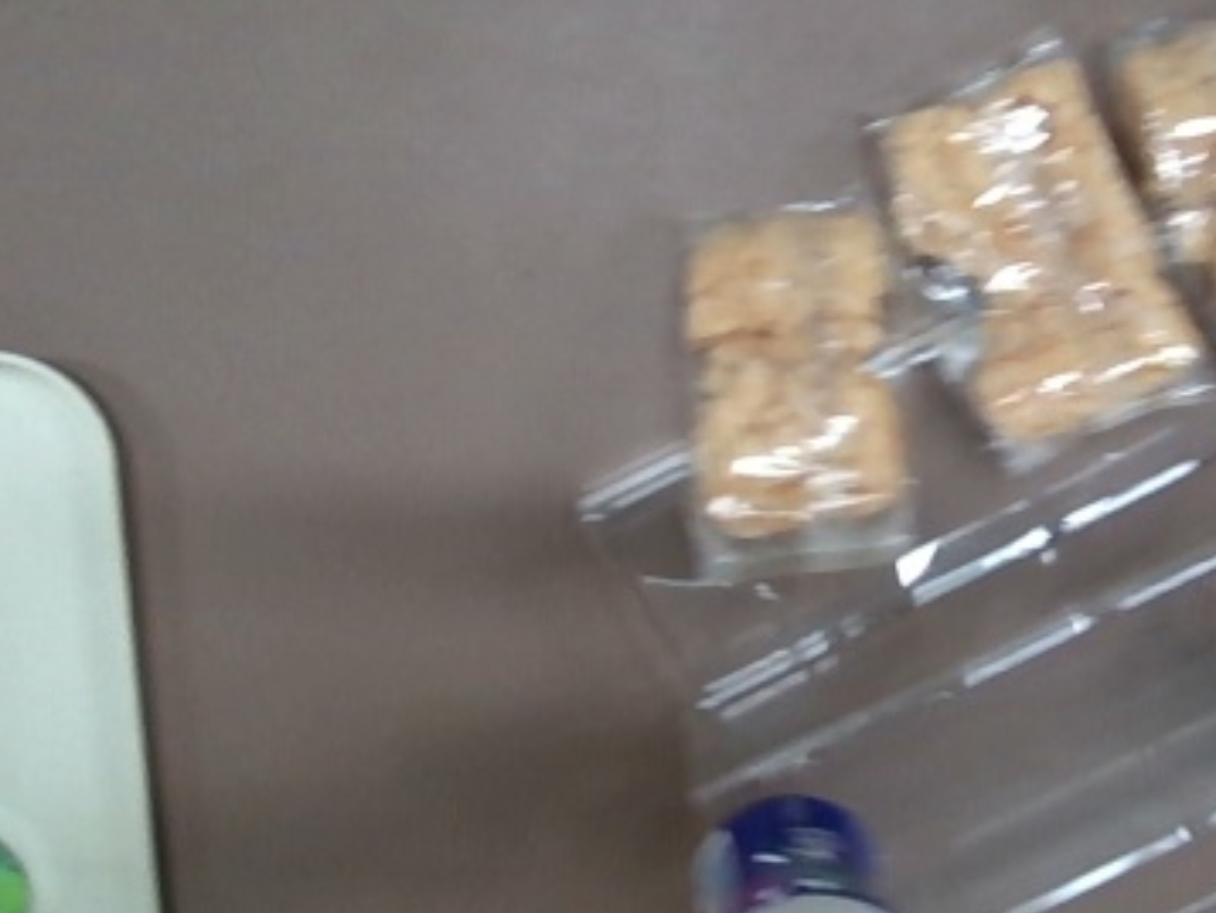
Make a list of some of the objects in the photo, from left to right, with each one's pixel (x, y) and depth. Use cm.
- clear plastic packet: [798, 447], 38.3 cm
- clear plastic packet: [1016, 212], 39.3 cm

